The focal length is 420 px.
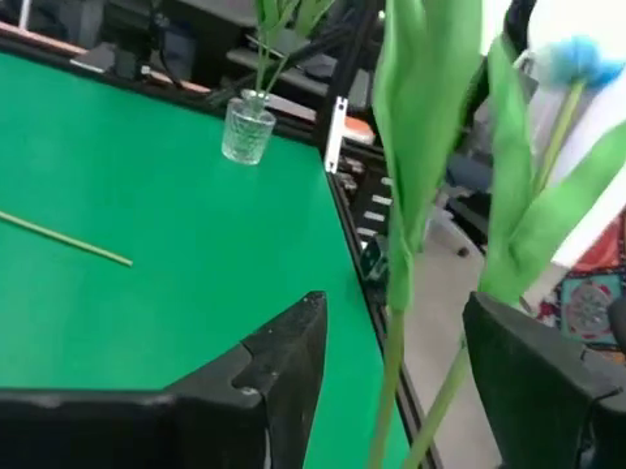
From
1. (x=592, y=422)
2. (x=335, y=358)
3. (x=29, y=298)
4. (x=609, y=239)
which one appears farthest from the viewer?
(x=609, y=239)

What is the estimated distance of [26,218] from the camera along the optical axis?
16.07 inches

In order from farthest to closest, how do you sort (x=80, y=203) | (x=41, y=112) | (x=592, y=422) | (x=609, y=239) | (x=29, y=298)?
(x=609, y=239) > (x=41, y=112) > (x=80, y=203) > (x=29, y=298) > (x=592, y=422)

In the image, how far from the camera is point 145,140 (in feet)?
2.074

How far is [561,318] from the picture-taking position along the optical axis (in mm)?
2200

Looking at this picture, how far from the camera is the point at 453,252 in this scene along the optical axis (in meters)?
3.194

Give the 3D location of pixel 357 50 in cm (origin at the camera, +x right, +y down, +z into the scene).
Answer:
(8.5, -34.3, 78.4)

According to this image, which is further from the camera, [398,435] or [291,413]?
[398,435]

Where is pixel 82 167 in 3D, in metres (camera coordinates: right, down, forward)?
(-0.268, -0.078, 0.515)

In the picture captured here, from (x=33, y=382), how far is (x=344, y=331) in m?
0.255

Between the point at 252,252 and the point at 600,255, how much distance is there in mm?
2139

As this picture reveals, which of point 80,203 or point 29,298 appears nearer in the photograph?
point 29,298

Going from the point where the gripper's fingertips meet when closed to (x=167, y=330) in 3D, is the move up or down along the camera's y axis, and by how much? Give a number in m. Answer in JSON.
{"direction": "down", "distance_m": 0.058}

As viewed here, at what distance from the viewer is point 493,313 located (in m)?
0.086

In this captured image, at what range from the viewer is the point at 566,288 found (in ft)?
7.180

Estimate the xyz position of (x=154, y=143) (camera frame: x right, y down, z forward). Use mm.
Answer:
(-229, -132, 634)

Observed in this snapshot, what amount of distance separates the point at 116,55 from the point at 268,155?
323 millimetres

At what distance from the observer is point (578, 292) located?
6.898 ft

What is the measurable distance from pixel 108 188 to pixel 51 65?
40.3cm

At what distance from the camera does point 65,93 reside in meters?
0.674

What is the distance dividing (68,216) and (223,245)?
15.1 centimetres

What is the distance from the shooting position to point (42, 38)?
0.824m

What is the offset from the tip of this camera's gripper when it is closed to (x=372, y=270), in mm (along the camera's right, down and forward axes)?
(51, 22, 381)

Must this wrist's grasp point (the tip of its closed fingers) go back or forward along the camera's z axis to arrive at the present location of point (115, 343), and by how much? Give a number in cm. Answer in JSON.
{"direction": "forward", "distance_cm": 21.7}

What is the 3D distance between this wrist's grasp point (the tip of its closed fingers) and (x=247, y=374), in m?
0.052

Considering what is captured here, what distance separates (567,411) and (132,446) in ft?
0.191

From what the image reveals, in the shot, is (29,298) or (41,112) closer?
(29,298)
